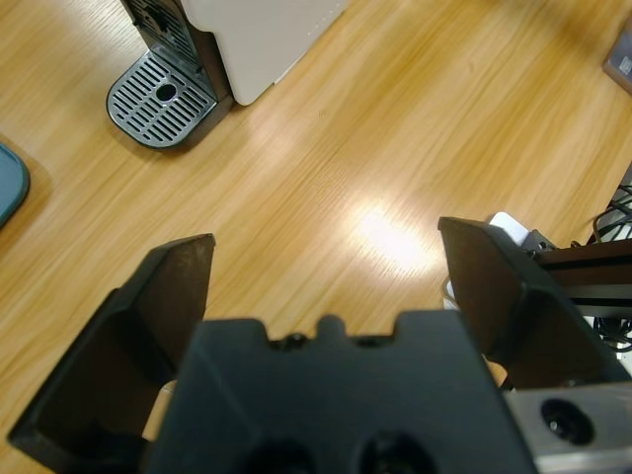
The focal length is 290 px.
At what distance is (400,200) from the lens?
315 millimetres

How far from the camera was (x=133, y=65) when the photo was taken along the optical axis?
0.889 ft

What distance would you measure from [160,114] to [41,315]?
0.21m

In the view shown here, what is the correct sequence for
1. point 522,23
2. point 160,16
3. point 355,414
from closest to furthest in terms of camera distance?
point 355,414
point 160,16
point 522,23

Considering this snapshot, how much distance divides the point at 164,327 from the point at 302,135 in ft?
0.89

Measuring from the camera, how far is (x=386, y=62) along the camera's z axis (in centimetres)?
33.0

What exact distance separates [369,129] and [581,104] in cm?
27.5

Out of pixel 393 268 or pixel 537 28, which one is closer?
pixel 393 268

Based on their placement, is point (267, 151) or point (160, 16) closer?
point (160, 16)

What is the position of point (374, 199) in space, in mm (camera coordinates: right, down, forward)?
(55, -60, 312)

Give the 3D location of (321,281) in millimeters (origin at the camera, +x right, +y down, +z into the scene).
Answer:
(-1, 26, 296)

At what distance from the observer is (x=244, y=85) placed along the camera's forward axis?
0.892 ft

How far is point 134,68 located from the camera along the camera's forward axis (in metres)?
0.27

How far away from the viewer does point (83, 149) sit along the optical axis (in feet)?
0.93

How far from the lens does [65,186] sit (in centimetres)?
27.8

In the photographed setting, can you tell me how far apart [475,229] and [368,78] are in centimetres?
29.6

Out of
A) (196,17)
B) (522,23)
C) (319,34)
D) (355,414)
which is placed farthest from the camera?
(522,23)

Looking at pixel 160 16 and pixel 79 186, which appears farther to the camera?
pixel 79 186

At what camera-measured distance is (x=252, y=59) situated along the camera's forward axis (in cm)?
25.5

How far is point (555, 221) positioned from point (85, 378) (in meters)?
0.42

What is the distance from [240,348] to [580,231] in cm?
42.1

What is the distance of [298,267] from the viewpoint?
29.5cm

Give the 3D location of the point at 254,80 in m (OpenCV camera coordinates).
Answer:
(-0.065, -0.167, 0.279)
